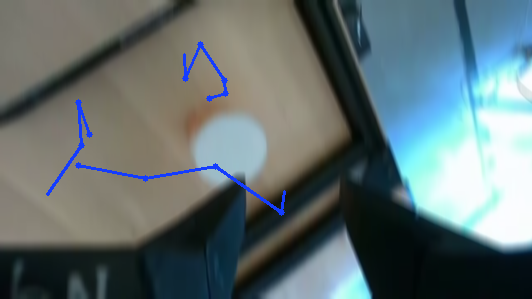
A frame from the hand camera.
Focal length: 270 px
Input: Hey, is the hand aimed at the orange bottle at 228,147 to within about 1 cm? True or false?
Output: False.
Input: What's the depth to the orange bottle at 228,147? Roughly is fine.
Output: 15 cm.
